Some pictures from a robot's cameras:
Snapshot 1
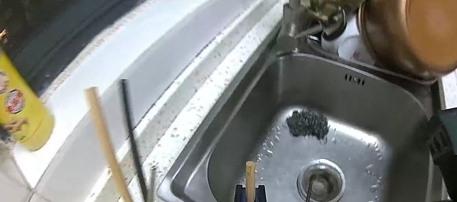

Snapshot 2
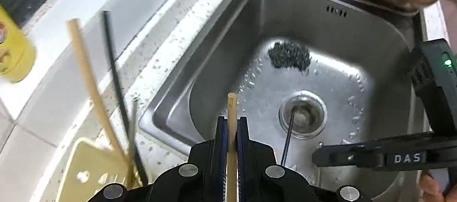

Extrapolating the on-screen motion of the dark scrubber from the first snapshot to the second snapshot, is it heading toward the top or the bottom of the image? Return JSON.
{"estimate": "the top"}
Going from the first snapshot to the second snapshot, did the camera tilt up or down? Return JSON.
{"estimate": "down"}
